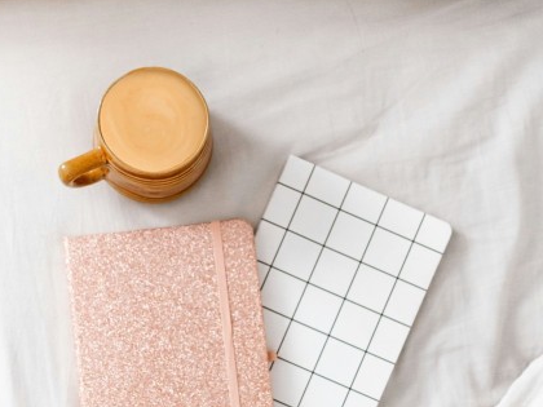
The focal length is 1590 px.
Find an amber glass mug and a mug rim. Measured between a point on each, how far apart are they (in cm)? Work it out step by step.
Amber glass mug: at (146, 137), depth ≈ 111.1 cm
Mug rim: at (180, 163), depth ≈ 111.0 cm
Gap across the image ≈ 3.0 cm
Depth gap = 111.1 - 111.0 = 0.1 cm
Distance = sqrt(gap across the image^2 + depth gap^2) = sqrt(3.0^2 + 0.1^2) = 3.0 cm
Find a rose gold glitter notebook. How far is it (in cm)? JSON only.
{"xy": [172, 370], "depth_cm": 116.8}
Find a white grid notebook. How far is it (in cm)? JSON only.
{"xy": [339, 304], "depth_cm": 118.6}
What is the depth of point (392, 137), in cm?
119.6
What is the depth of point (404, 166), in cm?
119.6
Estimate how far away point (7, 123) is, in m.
1.18
